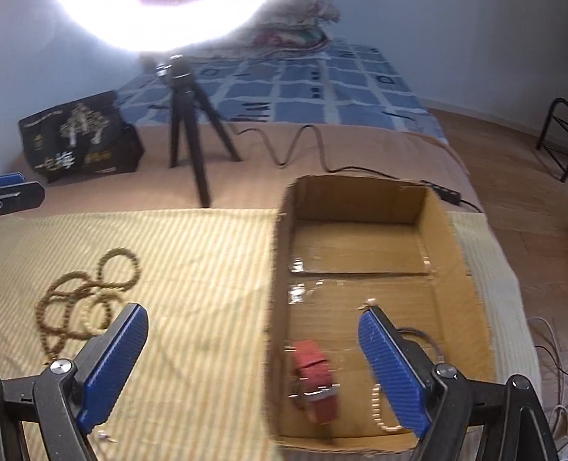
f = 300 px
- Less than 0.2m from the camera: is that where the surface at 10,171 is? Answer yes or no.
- no
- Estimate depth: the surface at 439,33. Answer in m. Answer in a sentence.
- The surface at 439,33 sits 1.192m from the camera.
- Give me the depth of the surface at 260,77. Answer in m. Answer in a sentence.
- The distance between the lens and the surface at 260,77 is 0.828m.
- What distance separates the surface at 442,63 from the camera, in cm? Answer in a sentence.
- The estimated depth of the surface at 442,63 from the camera is 131.6cm.
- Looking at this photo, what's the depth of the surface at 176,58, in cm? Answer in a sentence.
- The depth of the surface at 176,58 is 30.6cm.
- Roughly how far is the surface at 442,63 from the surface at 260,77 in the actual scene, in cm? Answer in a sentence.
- The 3D distance between the surface at 442,63 and the surface at 260,77 comes to 119.0cm.
